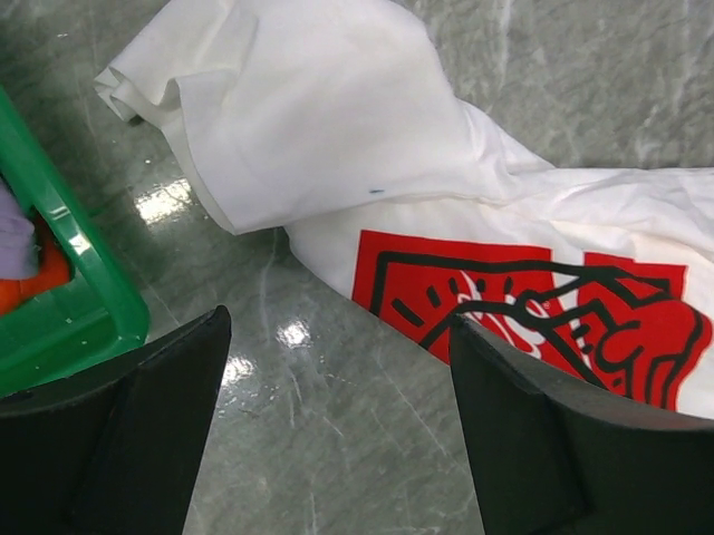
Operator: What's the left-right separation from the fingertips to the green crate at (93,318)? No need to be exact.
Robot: Left 13 cm
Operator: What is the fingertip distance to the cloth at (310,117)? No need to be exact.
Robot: 11 cm
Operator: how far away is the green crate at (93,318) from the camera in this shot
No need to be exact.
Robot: 22 cm
